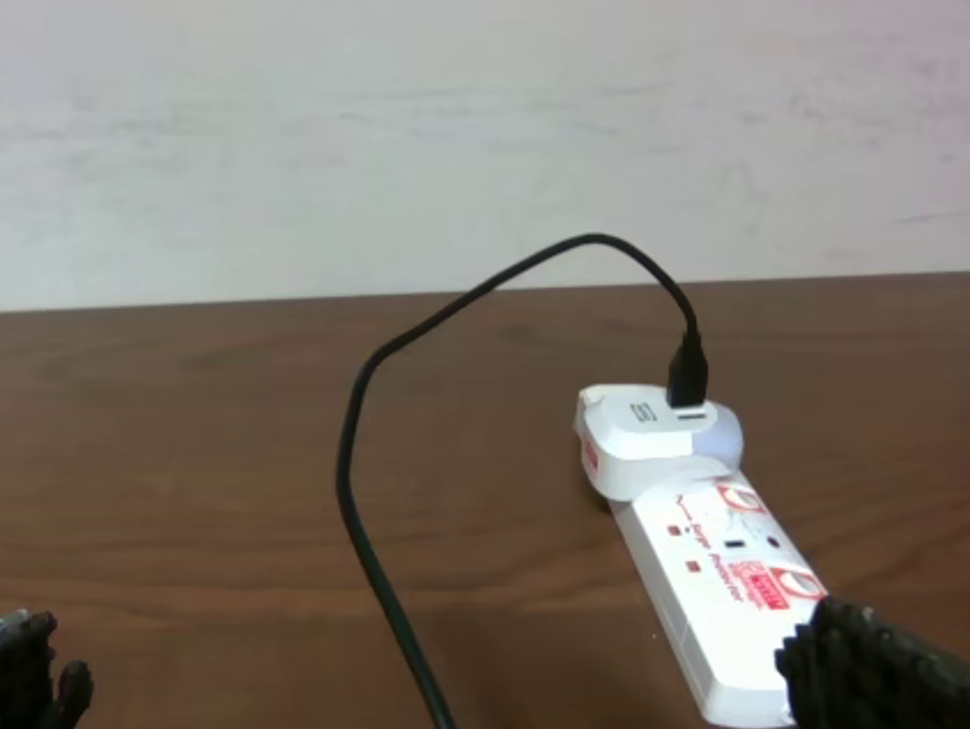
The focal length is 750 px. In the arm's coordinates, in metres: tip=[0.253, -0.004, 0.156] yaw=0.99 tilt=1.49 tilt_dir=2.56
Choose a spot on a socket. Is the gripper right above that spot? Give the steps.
Socket: pixel (716, 571)
Where the gripper would land: below the picture
Offset right in the picture ≈ 0.119 m
Offset up in the picture ≈ 0.168 m
Picture right, in the arm's axes = (cos(yaw), sin(yaw)) = (cos(0.99), sin(0.99)) = (0.549, 0.836)
Picture up, in the arm's axes = (-sin(yaw), cos(yaw)) = (-0.836, 0.549)
Move = offset right × picture right + offset up × picture up = 0.119 × (0.549, 0.836) + 0.168 × (-0.836, 0.549) = (-0.075, 0.192) m
New position = tip + move = (0.253, -0.004) + (-0.075, 0.192) = (0.178, 0.188) m
Distance to move = √((-0.075)² + 0.192²) = 0.206 m
Lined up (within 0.02 m)? 0.206 ≥ 0.02, so no
